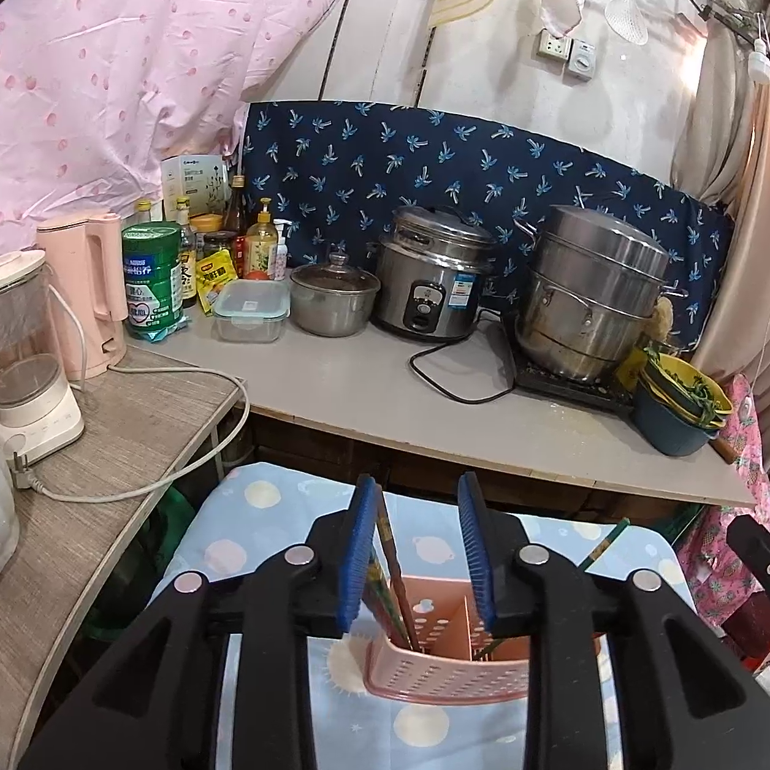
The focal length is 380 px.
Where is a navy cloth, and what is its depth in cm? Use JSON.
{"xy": [338, 165], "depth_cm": 87.4}
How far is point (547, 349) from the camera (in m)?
0.707
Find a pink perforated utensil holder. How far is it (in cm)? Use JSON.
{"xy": [400, 674], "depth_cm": 21.9}
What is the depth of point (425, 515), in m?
0.466
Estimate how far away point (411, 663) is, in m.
0.199
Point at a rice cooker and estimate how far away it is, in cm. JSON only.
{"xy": [433, 268], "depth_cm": 71.1}
